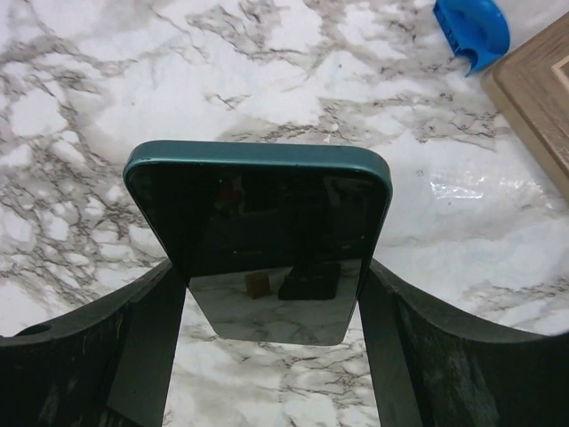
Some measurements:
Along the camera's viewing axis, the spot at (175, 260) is 125 millimeters out.
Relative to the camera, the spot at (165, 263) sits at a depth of 130 millimeters.
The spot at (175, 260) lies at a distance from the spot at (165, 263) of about 7 millimeters.
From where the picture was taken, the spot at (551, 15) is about 203 millimeters away.
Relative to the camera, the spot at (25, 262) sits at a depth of 317 millimeters.
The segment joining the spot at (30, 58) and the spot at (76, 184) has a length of 110 millimeters.
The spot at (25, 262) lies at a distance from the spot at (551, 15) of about 442 millimeters.
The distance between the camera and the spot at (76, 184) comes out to 293 millimeters.
